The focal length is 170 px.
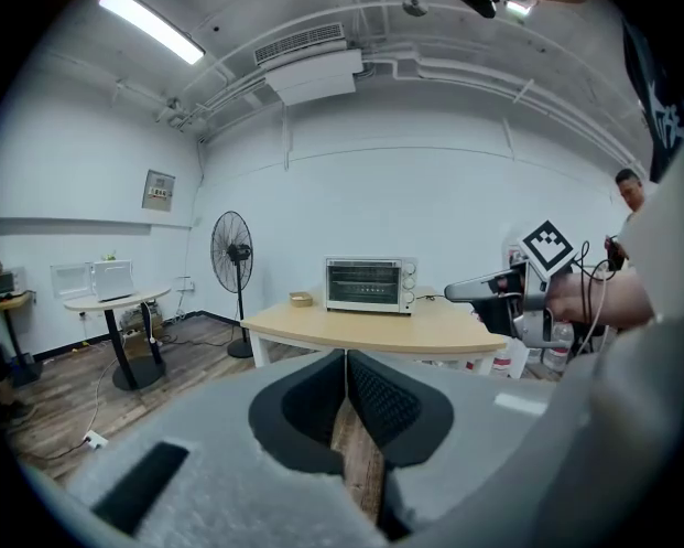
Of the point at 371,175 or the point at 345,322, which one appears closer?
the point at 345,322

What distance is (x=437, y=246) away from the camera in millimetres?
1421

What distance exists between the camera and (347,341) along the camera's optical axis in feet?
1.707

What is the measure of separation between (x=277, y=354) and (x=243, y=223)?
1346 mm

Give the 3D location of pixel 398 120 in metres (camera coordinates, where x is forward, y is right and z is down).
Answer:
(1.369, 0.613, -1.681)

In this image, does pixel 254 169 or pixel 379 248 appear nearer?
pixel 379 248

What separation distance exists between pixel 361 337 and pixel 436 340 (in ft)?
0.831

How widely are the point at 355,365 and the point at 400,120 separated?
2241 mm

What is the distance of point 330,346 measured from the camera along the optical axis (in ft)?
1.772

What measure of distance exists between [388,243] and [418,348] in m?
1.190

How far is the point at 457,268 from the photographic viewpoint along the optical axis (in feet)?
4.584

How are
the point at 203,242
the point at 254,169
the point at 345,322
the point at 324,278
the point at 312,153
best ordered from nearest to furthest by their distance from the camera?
the point at 345,322 < the point at 324,278 < the point at 312,153 < the point at 254,169 < the point at 203,242

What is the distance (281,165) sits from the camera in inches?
67.41

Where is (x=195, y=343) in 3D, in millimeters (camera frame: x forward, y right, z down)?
(1521, -1732, 833)

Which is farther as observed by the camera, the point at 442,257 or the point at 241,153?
the point at 241,153

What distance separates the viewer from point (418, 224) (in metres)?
1.441

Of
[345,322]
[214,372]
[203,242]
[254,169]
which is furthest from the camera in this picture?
[203,242]

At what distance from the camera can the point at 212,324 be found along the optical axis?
205.5cm

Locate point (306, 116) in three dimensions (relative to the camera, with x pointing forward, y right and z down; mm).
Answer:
(1592, -454, -1989)

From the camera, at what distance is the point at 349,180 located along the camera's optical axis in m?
1.551

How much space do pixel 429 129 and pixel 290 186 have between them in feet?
5.479

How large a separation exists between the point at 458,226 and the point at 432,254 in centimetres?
38.3

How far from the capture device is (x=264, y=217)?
181.1 cm
